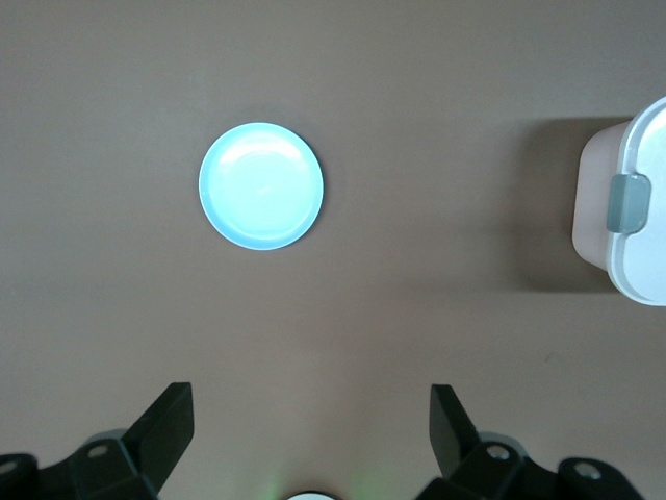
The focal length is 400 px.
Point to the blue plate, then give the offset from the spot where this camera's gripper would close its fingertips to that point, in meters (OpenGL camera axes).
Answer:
(260, 186), offset (-0.103, 0.163, -0.441)

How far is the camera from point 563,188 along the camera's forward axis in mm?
590

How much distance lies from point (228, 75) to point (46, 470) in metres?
0.575

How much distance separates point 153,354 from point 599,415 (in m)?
0.748

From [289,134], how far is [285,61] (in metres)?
0.103

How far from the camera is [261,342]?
0.659m

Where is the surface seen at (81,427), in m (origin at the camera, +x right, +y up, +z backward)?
(-0.451, -0.306, -0.708)

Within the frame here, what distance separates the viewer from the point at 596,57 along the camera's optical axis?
55.3cm

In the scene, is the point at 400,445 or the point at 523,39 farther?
the point at 400,445

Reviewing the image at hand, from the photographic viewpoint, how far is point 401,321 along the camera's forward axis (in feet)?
2.106

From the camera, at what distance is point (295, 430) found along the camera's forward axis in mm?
689

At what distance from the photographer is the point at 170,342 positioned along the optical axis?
0.667 meters

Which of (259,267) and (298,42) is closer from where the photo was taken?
(298,42)

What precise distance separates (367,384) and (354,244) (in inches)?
9.32

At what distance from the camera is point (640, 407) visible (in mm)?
653

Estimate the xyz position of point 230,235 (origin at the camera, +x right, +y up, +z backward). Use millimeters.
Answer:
(-161, 28, -613)

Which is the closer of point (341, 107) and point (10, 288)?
point (341, 107)

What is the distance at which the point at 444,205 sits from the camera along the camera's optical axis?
60.3 centimetres
